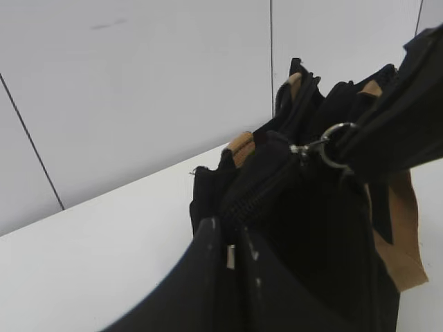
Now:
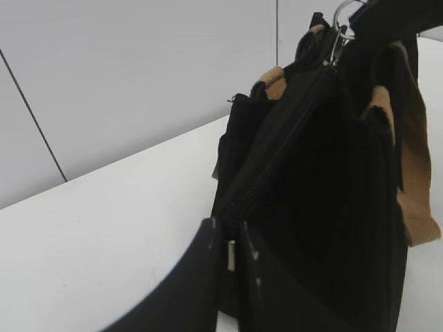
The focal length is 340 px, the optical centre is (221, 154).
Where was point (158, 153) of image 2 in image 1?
[154, 181]
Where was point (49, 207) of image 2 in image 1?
[45, 235]
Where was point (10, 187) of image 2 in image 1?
[7, 215]
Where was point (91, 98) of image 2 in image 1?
[90, 128]
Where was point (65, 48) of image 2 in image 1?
[67, 80]
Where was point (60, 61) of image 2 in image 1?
[62, 93]
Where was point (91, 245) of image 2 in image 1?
[85, 275]
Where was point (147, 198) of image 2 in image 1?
[142, 227]
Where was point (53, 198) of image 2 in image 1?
[49, 226]
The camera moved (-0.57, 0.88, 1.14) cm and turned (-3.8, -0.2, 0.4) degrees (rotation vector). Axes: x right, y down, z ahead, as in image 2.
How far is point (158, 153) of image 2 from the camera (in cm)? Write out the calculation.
In image 1: (154, 181)
Lens distortion: small
With the camera's turn undone = (154, 181) rotated by (3.8, 0.2, -0.4) degrees = (156, 159)
Shift in y = 159 - 153 = 6 px, too small to triangulate
Depth by eye ~ 50.6 cm
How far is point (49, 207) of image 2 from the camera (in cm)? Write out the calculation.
In image 1: (45, 235)
Lens distortion: small
With the camera's turn undone = (45, 235) rotated by (3.8, 0.2, -0.4) degrees = (49, 213)
Shift in y = 213 - 207 = 6 px, too small to triangulate
Depth by eye ~ 44.0 cm
